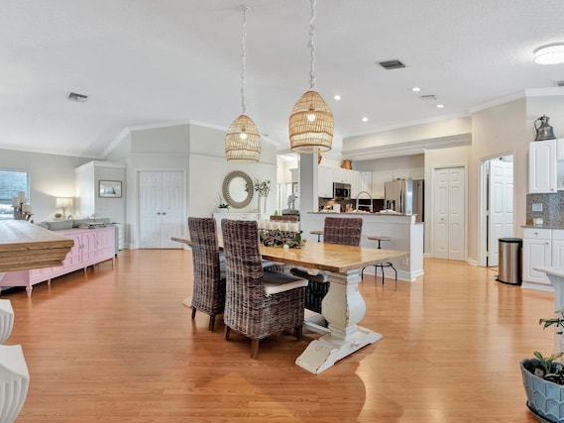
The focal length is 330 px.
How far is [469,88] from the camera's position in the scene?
508 cm

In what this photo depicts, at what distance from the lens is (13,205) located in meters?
8.72

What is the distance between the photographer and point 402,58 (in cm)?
420

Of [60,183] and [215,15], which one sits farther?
[60,183]

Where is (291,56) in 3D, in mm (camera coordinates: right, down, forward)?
(126, -1987, 4248)

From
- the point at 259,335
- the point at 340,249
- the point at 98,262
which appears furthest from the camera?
the point at 98,262

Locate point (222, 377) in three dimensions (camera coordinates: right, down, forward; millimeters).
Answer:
(-396, 1107, 2191)

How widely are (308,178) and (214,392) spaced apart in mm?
5049

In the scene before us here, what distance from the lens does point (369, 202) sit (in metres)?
8.64

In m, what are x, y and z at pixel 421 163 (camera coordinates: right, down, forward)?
(3.30, -1.12, 7.84)

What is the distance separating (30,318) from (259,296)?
2.48 m

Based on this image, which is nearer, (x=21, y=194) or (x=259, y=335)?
(x=259, y=335)

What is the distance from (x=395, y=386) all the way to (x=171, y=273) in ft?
13.3

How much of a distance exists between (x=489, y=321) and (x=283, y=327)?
7.00 ft

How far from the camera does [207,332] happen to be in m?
2.96

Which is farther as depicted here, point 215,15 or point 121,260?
point 121,260

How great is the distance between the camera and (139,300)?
388 cm

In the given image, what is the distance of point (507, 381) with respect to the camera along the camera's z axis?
7.12 ft

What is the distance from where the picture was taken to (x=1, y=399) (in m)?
0.85

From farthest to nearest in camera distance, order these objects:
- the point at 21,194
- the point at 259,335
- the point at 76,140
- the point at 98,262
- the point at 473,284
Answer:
the point at 76,140 → the point at 21,194 → the point at 98,262 → the point at 473,284 → the point at 259,335

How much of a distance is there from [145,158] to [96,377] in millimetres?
6632

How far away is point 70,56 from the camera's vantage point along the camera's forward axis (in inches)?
181

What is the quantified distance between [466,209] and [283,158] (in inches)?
256
